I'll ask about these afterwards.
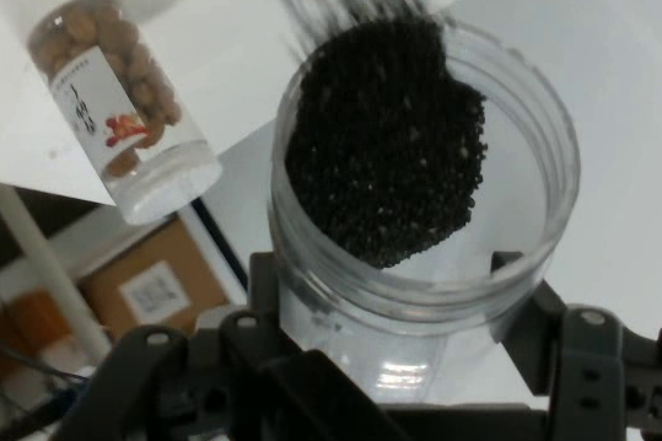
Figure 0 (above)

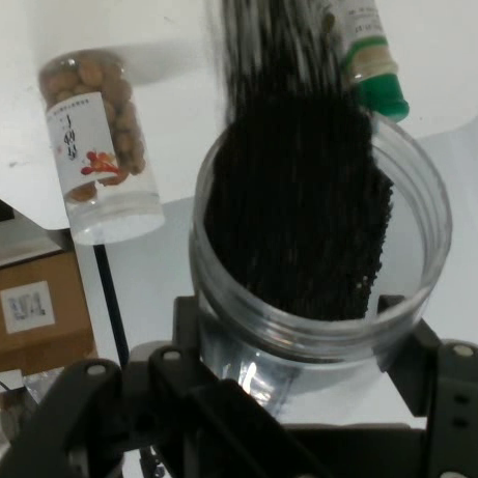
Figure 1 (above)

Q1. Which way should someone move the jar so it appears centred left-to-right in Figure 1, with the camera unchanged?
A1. right

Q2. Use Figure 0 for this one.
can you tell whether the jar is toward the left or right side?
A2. left

